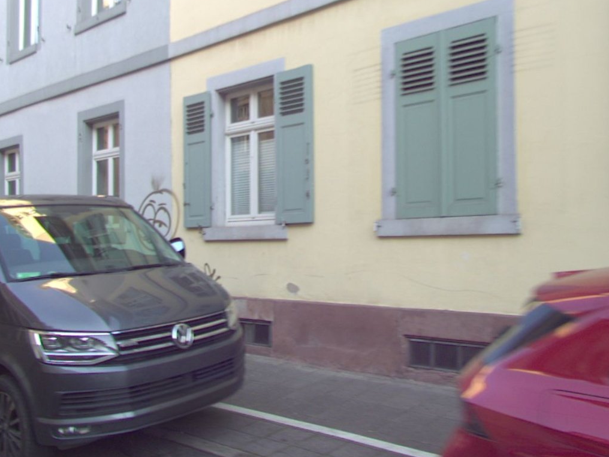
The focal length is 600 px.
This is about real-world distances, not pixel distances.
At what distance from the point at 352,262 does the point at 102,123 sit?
5.56m

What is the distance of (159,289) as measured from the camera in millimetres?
4278

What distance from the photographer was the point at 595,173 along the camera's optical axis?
5.03m

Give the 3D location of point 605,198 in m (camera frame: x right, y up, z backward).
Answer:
(2.45, 0.24, -5.00)

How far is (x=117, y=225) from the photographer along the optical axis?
4979 mm

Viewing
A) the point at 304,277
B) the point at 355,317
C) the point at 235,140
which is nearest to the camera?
the point at 355,317

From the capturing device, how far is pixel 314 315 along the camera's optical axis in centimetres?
677

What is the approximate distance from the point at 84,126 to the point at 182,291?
655 centimetres

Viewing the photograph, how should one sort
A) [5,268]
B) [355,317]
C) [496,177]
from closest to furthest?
[5,268], [496,177], [355,317]

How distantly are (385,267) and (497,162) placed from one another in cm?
150

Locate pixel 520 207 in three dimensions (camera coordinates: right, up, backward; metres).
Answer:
(1.91, 0.17, -5.40)

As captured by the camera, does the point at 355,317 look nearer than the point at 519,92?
No

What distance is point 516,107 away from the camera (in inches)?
214

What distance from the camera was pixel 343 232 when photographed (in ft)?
21.6

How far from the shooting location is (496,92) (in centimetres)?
559

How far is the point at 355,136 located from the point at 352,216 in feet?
2.75

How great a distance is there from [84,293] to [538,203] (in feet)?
12.5

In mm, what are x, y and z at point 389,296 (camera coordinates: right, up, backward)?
(870, -682, -6201)

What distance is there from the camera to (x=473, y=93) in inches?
225

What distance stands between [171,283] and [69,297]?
789 mm

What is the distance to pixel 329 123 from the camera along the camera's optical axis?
6.75m

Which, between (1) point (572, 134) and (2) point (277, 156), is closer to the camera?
(1) point (572, 134)

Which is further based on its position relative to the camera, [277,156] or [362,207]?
[277,156]
